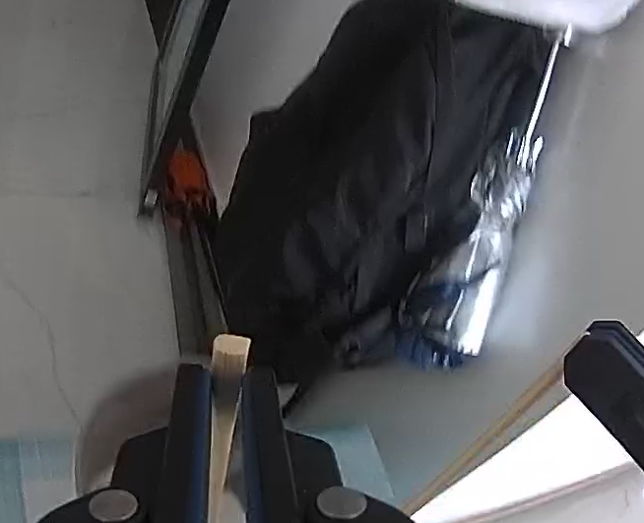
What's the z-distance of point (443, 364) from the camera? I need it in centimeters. 57.7
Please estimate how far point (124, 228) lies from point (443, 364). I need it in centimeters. 78.8
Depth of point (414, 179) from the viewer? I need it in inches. 19.1
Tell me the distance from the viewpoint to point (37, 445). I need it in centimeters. 39.4
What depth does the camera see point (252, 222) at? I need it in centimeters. 70.0
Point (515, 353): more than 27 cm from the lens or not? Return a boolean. True
